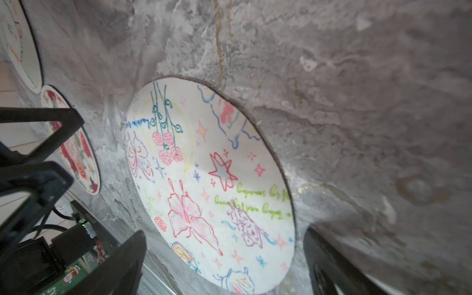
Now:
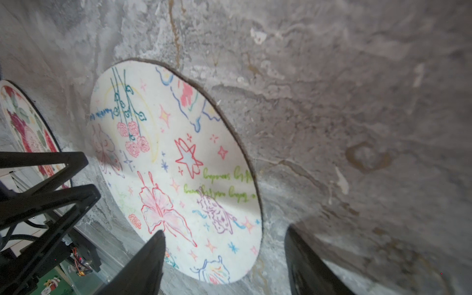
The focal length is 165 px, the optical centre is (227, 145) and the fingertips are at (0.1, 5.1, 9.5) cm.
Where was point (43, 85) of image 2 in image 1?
[83, 92]
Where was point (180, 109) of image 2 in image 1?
[219, 126]
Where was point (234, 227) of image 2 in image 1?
[265, 242]
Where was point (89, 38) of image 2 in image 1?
[132, 54]
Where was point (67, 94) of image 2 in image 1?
[105, 102]
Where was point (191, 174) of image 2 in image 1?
[224, 187]
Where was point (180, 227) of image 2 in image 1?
[207, 234]
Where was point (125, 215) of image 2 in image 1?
[151, 217]
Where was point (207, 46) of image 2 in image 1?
[252, 69]
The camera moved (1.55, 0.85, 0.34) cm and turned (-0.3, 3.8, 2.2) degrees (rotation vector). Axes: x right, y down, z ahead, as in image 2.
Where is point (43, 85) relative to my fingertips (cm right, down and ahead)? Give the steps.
In image 1: (83, 92)
Lens distortion: small
Without the rotation = (83, 92) rotated by (0.3, -3.8, -2.2) degrees = (60, 94)
Shift in x = 60 - 43 = 17 px
Pixels from centre = 60 - 227 = -167 px
Depth = (focal length · move right - pixels from centre · move ahead) / shift = (165 · 1.55 - (-167) · 0.34) / 17 = (255.75 - (-56.78)) / 17 = 312.53 / 17 = 18.4 cm
Right of the camera ≈ -20.6 cm
Down from the camera ≈ -6.3 cm
Offset = (right, down, depth) - fingertips = (-20.6, -6.3, 18.4) - (0.1, 5.1, 9.5) = (-20.7, -11.4, 8.9) cm
Would closing now pinch that exact spot? no
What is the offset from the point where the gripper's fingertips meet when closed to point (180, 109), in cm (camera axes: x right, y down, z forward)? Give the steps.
In image 1: (219, 126)
Lens distortion: small
Without the rotation = (219, 126) rotated by (0.3, -3.8, -2.2) degrees = (207, 126)
Shift in x = 207 - 180 = 27 px
Pixels from centre = 207 - 227 = -20 px
Depth = (focal length · move right - pixels from centre · move ahead) / shift = (165 · 1.55 - (-20) · 0.34) / 27 = (255.75 - (-6.8)) / 27 = 262.55 / 27 = 9.7 cm
Right of the camera = (x - centre x) · depth / focal length = (180 - 227) · 9.7 / 165 = -2.8 cm
Down from the camera = (y - centre y) · depth / focal length = (109 - 145) · 9.7 / 165 = -2.1 cm
Offset = (right, down, depth) - fingertips = (-2.8, -2.1, 9.7) - (0.1, 5.1, 9.5) = (-2.9, -7.2, 0.2) cm
Would closing now pinch that exact spot? no
